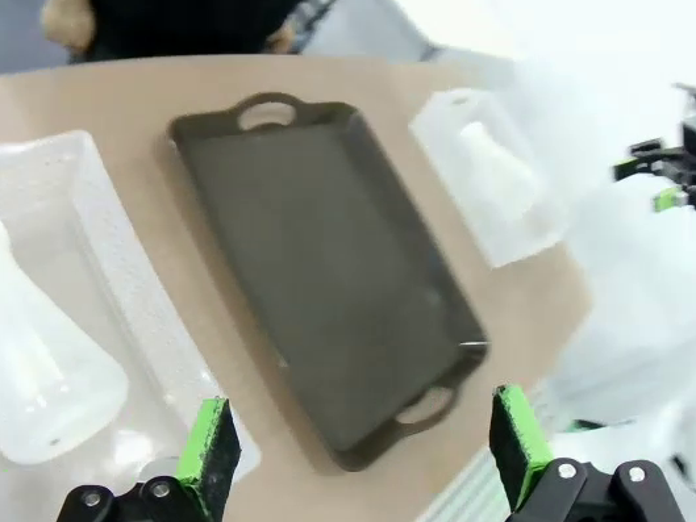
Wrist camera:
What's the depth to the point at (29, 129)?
Roughly 37.9 cm
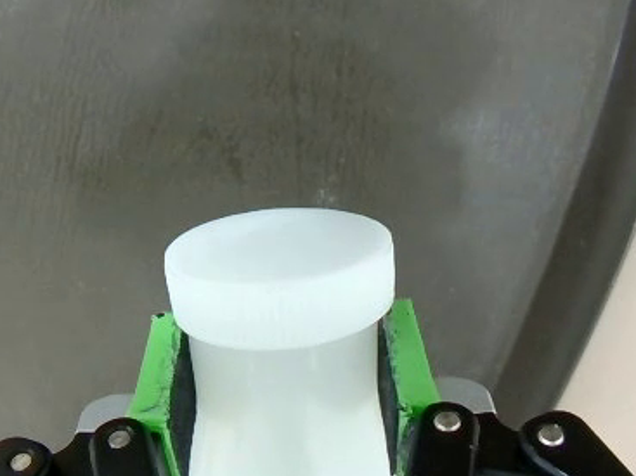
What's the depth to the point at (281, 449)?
Roughly 13.5 cm
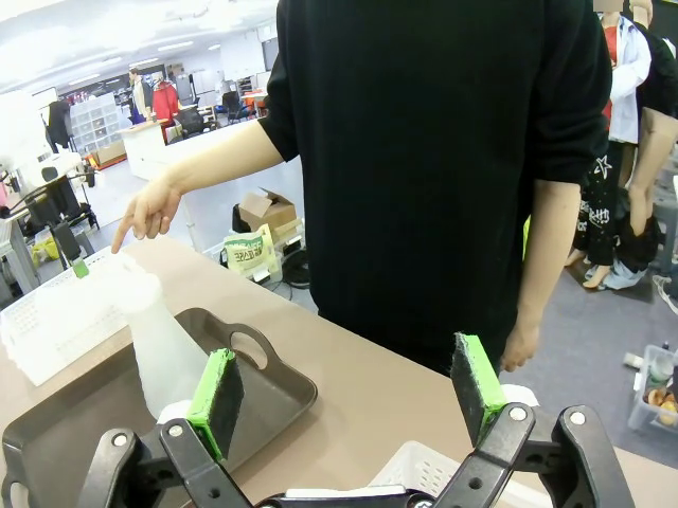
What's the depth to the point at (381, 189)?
Roughly 43.2 cm
